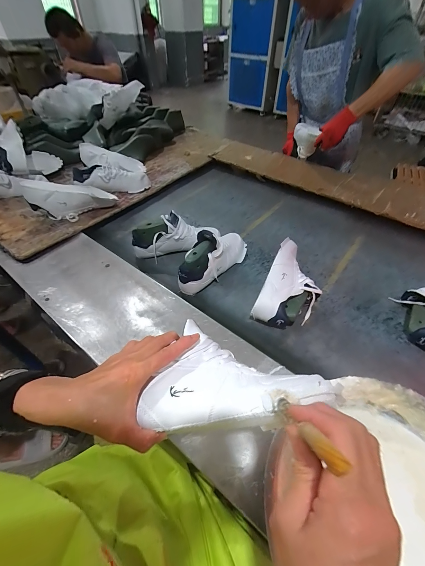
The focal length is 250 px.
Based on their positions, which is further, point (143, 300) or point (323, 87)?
point (323, 87)

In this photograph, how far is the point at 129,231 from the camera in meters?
0.904

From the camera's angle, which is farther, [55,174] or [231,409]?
[55,174]

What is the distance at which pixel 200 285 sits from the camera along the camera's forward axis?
2.258ft

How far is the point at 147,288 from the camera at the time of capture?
0.676 m

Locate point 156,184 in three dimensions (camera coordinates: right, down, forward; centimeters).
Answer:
(-23.7, -41.7, 105.0)

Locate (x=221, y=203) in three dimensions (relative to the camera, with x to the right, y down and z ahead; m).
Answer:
(0.038, -0.329, 1.029)

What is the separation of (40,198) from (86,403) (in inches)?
31.03

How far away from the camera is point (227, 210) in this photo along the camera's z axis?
1.005 m

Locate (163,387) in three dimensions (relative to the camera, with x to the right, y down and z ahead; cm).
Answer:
(-5.5, 11.7, 28.0)

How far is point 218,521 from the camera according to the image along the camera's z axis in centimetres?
36.5

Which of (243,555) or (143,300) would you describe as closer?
(243,555)

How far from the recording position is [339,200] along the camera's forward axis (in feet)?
3.156

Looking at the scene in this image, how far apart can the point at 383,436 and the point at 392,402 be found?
0.059 metres

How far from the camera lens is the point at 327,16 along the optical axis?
35.57 inches

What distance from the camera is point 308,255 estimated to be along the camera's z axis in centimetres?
80.0

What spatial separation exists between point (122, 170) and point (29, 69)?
4.924 feet

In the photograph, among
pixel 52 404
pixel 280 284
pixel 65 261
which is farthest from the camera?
pixel 65 261

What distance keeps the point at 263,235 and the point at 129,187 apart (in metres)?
0.563

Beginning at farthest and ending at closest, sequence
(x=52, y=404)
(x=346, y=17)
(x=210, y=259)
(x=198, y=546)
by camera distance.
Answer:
(x=346, y=17), (x=210, y=259), (x=198, y=546), (x=52, y=404)

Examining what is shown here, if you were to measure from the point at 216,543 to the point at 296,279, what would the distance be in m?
0.513

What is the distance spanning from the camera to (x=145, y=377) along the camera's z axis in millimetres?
274

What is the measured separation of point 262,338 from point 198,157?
100.1cm
